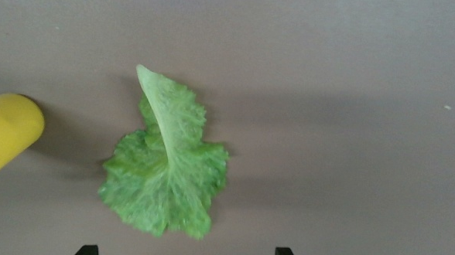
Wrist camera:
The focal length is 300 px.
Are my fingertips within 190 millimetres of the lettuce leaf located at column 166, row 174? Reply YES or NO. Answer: YES
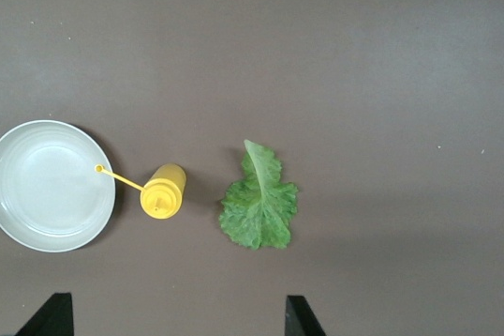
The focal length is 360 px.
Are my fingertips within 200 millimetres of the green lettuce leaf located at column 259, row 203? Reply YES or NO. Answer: NO
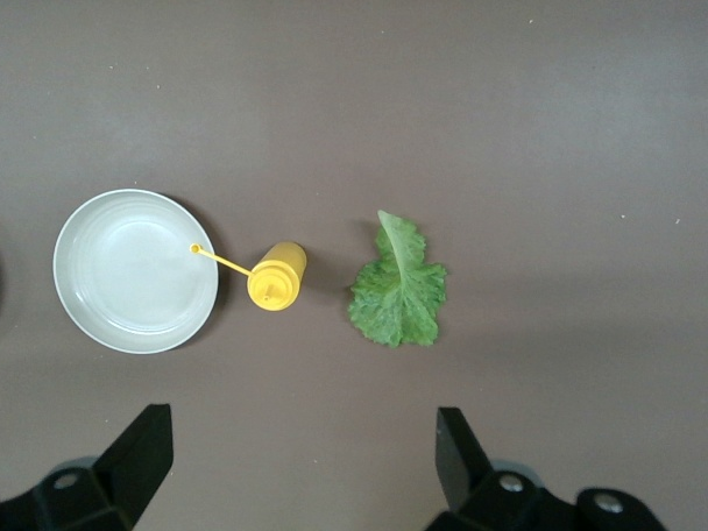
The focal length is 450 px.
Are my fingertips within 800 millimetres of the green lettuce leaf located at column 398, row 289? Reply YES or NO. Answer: YES
